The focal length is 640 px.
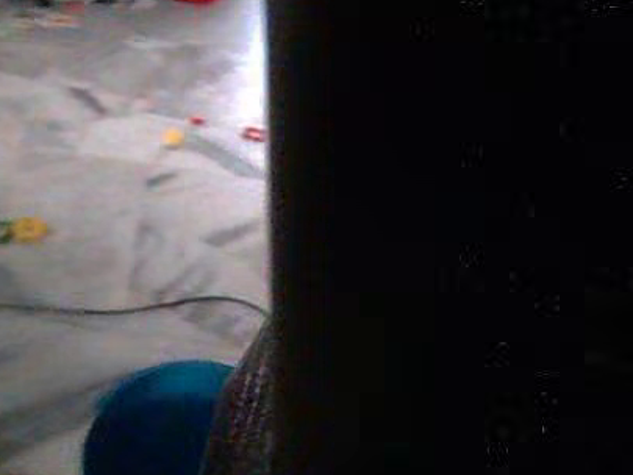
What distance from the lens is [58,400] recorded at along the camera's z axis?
0.98 meters

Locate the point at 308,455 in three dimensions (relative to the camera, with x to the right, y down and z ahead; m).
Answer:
(-0.001, 0.020, 0.059)

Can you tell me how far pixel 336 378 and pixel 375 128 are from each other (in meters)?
0.02

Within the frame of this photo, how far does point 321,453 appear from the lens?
0.06m

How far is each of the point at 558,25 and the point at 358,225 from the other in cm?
2.2

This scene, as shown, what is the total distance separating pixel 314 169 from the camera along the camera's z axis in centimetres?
5.1

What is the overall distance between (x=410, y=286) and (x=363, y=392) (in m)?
0.01

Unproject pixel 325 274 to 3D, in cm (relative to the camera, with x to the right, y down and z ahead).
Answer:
(0.1, 0.3, 5.4)

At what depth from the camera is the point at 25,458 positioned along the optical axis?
0.90 metres

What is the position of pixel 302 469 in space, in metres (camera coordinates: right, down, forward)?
(-0.001, 0.021, 0.060)

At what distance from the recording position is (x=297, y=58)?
4.9cm

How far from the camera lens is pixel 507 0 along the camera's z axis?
47 mm

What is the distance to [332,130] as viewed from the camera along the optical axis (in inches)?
1.96

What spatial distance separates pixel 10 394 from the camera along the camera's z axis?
0.97 meters

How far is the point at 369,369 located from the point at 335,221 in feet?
0.05

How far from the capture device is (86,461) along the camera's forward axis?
0.66 meters
